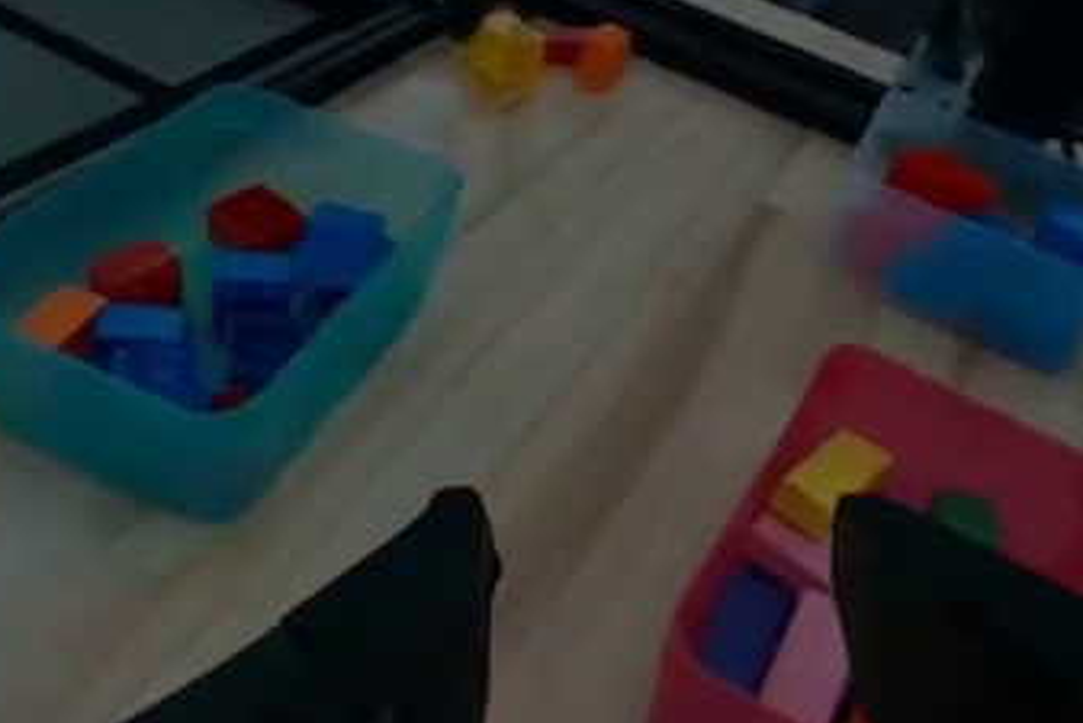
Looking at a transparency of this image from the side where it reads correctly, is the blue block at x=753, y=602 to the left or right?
right
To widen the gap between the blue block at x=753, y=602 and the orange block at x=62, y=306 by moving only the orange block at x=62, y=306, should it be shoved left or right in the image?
left
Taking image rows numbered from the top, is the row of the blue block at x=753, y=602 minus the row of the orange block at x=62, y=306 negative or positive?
positive
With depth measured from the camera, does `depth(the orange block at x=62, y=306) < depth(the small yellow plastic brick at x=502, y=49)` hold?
yes
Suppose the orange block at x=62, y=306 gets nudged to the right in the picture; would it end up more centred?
yes
